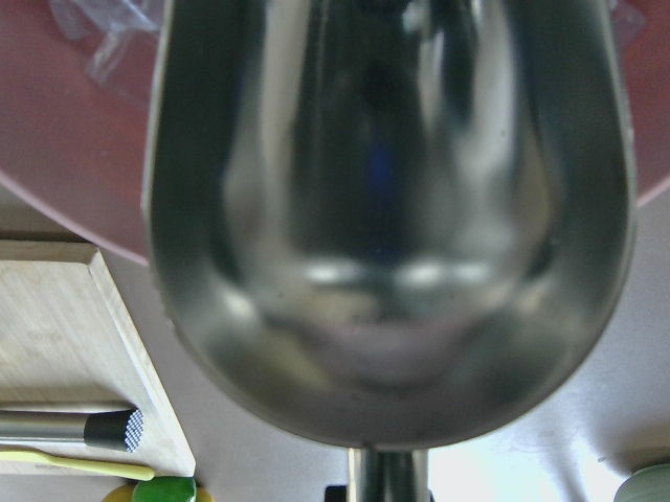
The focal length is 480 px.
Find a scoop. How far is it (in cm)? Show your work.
Pixel: (389, 194)
Opposite edges: (151, 251), (630, 251)
Span in pixels = 630 - 151 = 479 px
Physical span: about 11.2 cm
Depth = focal length * physical span / span in pixels = 480 * 11.2 / 479 = 11.2 cm
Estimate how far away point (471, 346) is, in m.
0.109
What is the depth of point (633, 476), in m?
0.525
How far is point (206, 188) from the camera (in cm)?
10.9
